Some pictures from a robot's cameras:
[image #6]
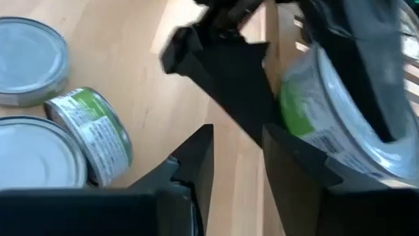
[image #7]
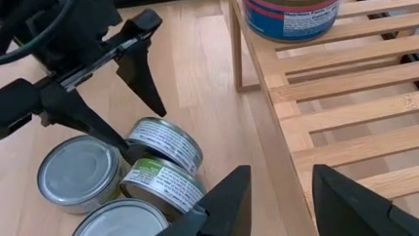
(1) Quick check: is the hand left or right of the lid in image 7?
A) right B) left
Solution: A) right
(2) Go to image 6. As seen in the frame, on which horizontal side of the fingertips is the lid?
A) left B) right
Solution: A) left
